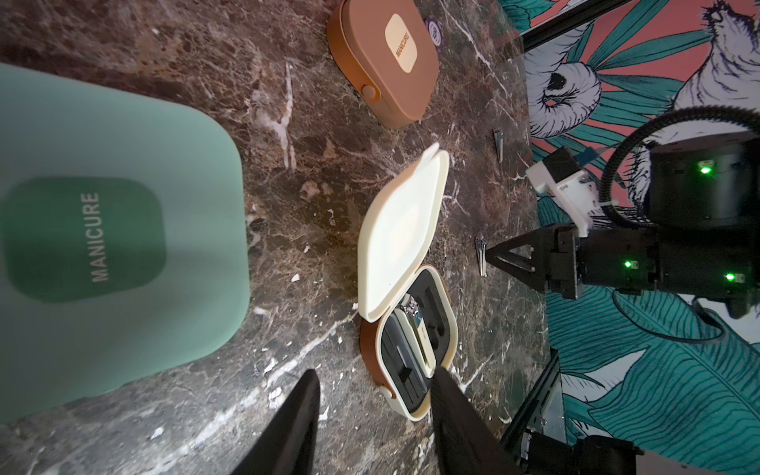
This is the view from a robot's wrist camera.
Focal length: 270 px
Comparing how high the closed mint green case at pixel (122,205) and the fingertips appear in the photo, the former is higher.
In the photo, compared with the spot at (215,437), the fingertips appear higher.
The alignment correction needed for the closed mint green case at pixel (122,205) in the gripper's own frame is 10 cm to the left and 5 cm up.
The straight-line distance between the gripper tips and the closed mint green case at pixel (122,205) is 11 cm.
